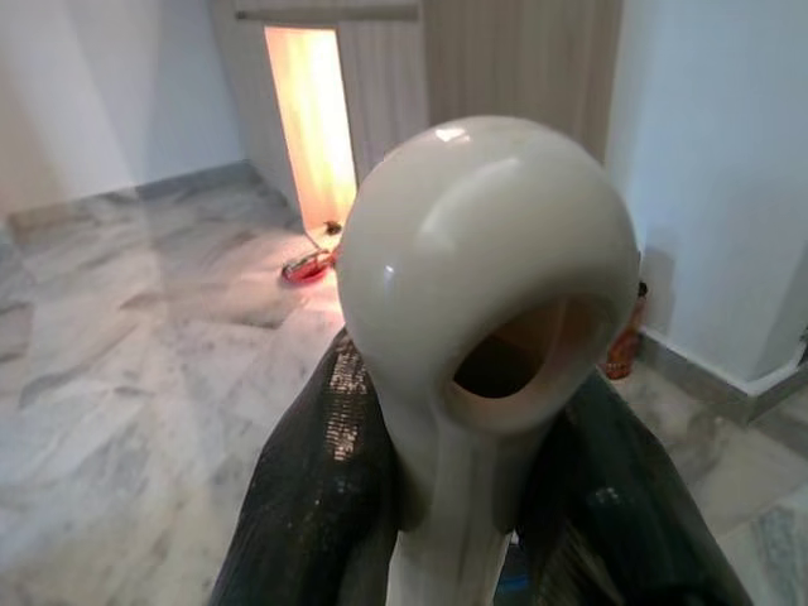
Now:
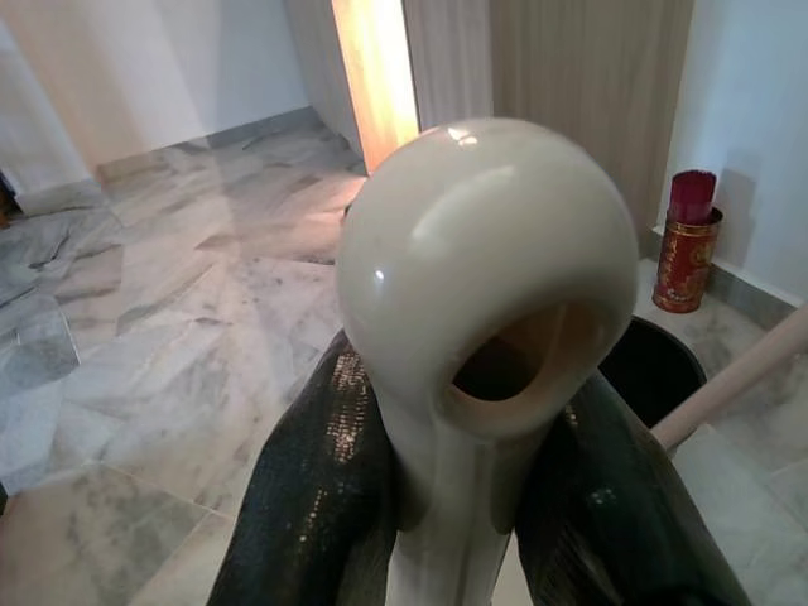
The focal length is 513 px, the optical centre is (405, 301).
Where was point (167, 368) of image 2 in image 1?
[78, 446]
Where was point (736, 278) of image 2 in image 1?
[663, 346]
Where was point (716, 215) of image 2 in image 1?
[642, 288]
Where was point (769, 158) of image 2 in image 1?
[686, 237]
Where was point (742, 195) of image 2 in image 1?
[665, 269]
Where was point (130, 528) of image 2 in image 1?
out of view
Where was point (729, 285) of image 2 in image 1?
[656, 354]
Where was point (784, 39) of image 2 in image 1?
[692, 135]
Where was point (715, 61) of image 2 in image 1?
[634, 147]
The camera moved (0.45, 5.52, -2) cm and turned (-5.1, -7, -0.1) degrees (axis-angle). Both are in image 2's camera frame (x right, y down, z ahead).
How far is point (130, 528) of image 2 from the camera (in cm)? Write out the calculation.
In image 1: out of view, so can't triangulate
Depth by eye ~ 96.9 cm
